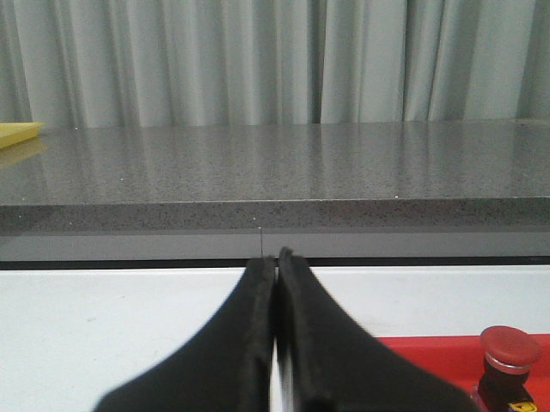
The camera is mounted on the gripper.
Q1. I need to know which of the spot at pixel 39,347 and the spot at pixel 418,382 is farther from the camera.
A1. the spot at pixel 39,347

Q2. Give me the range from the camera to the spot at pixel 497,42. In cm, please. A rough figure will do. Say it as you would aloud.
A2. one hundred three centimetres

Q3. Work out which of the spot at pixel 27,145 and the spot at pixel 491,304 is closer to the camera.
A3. the spot at pixel 491,304

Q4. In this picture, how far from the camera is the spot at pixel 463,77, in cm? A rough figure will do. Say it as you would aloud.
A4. one hundred seven centimetres

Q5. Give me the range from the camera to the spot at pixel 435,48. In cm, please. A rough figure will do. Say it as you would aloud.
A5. one hundred four centimetres

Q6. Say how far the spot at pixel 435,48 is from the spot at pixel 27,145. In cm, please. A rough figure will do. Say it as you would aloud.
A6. ninety-nine centimetres

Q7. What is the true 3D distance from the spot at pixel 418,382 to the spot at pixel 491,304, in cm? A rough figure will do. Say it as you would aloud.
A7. forty-nine centimetres

